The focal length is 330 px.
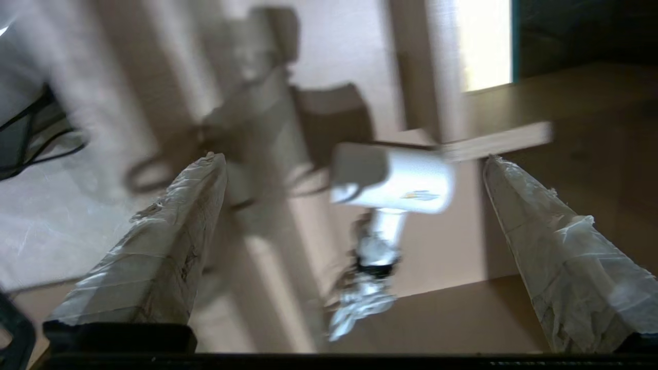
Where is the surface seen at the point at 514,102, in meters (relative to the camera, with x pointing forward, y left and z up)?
(0.287, -0.161, 0.073)

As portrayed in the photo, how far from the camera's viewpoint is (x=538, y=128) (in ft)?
0.758

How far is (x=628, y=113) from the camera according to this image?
0.232 m

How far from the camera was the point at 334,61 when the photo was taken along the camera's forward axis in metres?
0.327

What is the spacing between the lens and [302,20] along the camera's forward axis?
309 millimetres

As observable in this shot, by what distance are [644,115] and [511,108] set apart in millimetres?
83

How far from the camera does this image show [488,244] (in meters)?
0.436

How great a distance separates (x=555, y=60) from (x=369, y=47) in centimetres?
19.6

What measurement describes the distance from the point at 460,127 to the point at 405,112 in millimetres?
129

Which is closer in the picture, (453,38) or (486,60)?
(453,38)

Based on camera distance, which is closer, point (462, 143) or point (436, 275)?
point (462, 143)

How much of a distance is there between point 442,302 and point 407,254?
84mm

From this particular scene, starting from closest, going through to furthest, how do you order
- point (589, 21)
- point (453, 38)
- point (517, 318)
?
point (453, 38) < point (589, 21) < point (517, 318)

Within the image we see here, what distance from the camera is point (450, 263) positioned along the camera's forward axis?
45.1 cm

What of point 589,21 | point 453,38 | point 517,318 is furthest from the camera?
point 517,318

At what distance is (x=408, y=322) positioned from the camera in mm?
442

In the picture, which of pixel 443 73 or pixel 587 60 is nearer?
pixel 443 73

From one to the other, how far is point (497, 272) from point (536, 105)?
0.908 feet

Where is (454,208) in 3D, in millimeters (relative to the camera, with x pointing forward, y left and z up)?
(413, -155, -29)

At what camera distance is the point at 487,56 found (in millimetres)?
337

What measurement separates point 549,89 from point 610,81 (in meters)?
0.043

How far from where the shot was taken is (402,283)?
473mm

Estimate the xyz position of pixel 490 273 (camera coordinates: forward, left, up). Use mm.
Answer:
(458, -223, -124)
